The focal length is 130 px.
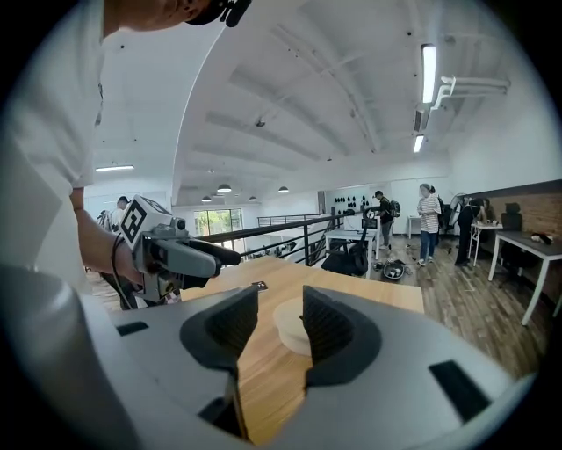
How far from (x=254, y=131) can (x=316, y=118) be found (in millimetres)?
1759

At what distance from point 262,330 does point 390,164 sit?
6.298 meters

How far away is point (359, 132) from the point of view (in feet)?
10.784

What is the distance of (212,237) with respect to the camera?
1043 mm

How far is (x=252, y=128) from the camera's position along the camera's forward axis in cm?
319.4

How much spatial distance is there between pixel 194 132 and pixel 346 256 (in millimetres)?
2342

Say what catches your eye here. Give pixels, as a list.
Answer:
- black railing (306,229)

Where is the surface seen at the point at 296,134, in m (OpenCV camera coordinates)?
(0.487, -2.755, 3.644)

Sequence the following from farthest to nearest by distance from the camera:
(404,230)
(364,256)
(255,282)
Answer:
(404,230)
(364,256)
(255,282)

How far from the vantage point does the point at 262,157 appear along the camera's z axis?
514.7cm

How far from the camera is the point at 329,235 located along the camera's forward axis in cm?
211.9

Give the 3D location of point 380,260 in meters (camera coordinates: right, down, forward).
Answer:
(2.184, 0.825, 2.434)

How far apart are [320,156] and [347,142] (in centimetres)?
150.2

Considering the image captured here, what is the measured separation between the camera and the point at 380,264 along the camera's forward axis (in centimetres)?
210.3

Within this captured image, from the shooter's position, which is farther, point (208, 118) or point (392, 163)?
point (392, 163)

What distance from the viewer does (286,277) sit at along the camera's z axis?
2.619 feet

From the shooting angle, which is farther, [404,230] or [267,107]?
[404,230]

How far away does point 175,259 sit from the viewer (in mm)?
141
